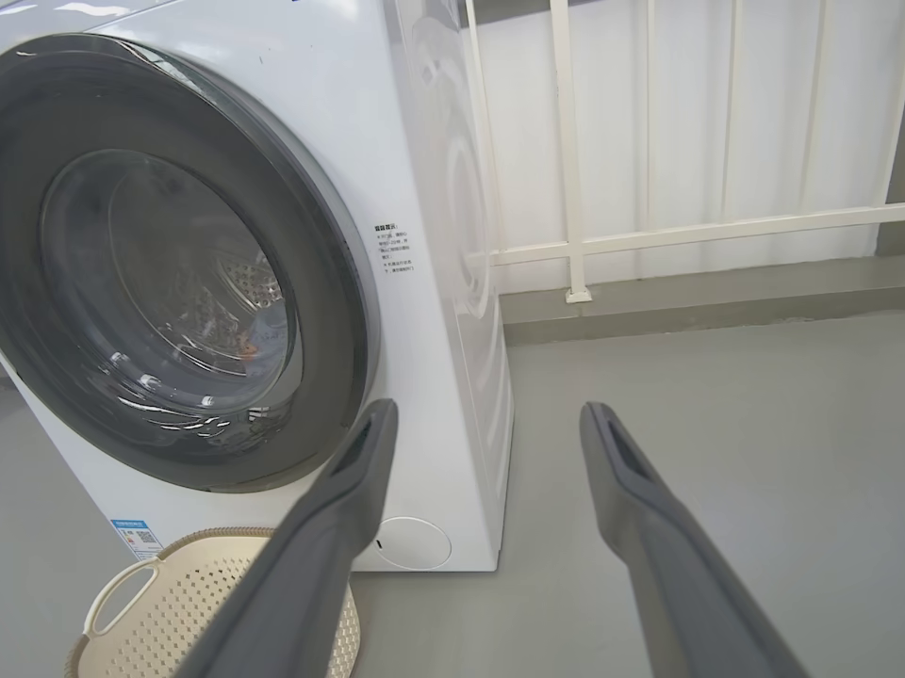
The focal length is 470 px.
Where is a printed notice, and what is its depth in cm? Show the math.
Location: (388, 234)
Opposite edges: (389, 223), (398, 272)
Size in the image = sqrt((398 - 389)^2 + (272 - 223)^2) = 50 px
True size: about 4.6 cm
Distance = focal length * true size / size in the image = 470 * 4.6 / 50 = 43.2 cm
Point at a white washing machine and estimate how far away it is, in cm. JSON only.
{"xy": [184, 168], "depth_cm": 41.5}
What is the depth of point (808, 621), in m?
0.497
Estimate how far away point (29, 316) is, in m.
0.514
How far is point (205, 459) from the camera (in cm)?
53.5
